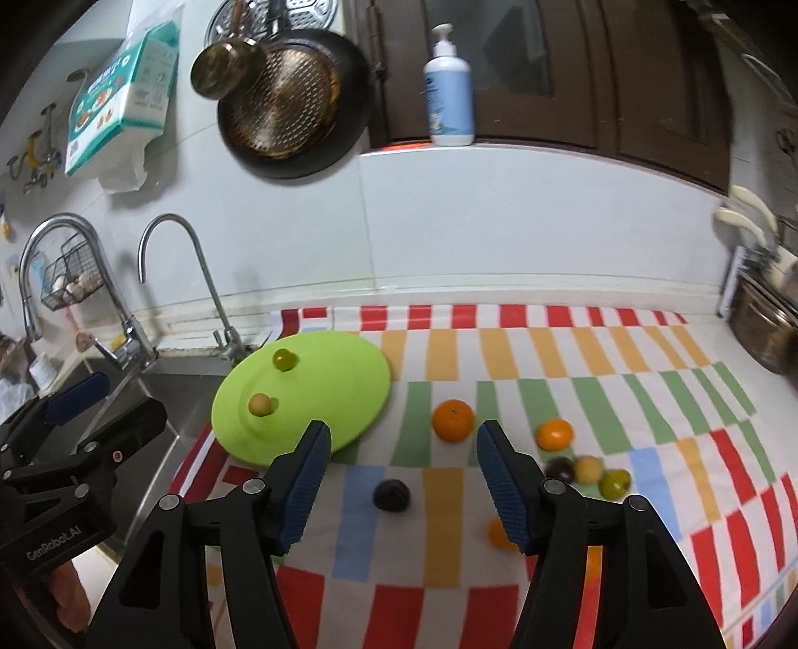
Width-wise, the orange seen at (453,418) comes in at 1.5 in.
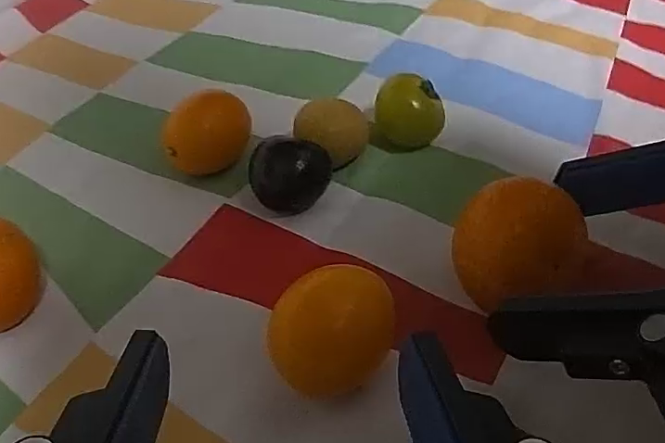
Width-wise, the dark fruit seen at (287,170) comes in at 1.0 in.
